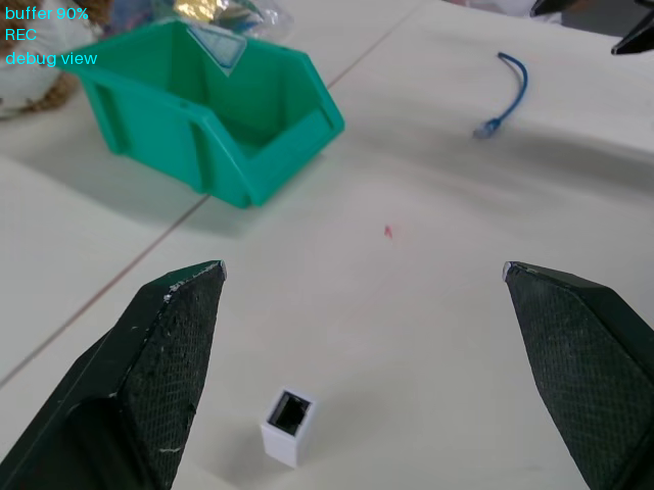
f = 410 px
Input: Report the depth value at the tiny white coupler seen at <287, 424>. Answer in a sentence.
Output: The tiny white coupler seen at <287, 424> sits 16.6 centimetres from the camera.
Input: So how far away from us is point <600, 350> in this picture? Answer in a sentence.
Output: The image puts point <600, 350> at a depth of 6.8 centimetres.
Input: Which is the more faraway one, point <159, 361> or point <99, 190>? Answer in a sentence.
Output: Out of point <159, 361> and point <99, 190>, the one further from the camera is point <99, 190>.
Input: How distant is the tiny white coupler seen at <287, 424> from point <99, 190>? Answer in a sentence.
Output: The distance from point <99, 190> to the tiny white coupler seen at <287, 424> is 22.9 centimetres.
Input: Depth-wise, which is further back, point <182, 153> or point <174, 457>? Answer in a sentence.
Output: Between point <182, 153> and point <174, 457>, the one lying at greater depth is point <182, 153>.
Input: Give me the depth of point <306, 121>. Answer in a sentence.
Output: Relative to the camera, point <306, 121> sits at a depth of 29.7 centimetres.
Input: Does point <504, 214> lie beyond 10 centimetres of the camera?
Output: yes
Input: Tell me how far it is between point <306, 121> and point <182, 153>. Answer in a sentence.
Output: Taking depth into account, point <306, 121> and point <182, 153> are 9.1 centimetres apart.
